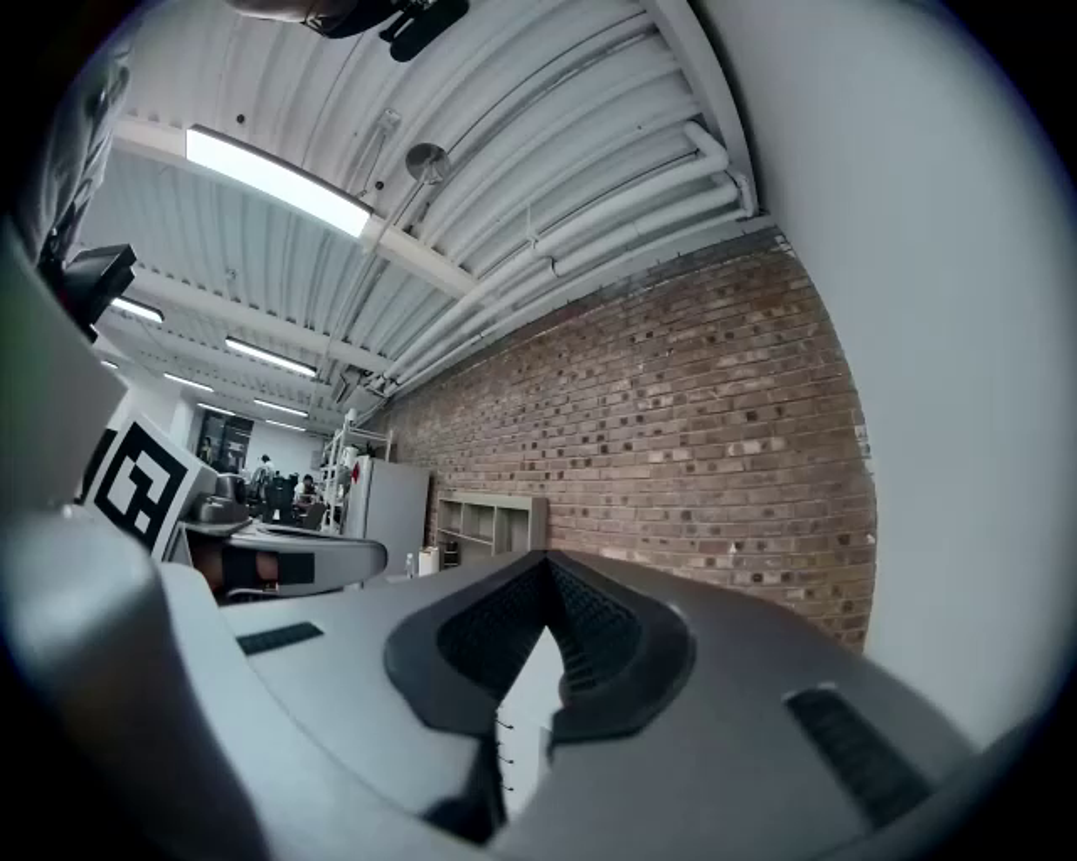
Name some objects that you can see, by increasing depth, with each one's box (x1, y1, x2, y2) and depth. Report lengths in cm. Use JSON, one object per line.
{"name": "wooden shelf unit", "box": [436, 491, 547, 563], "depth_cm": 150.6}
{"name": "white refrigerator", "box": [342, 456, 429, 575], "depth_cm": 172.8}
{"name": "white metal shelving rack", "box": [320, 420, 392, 533], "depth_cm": 266.6}

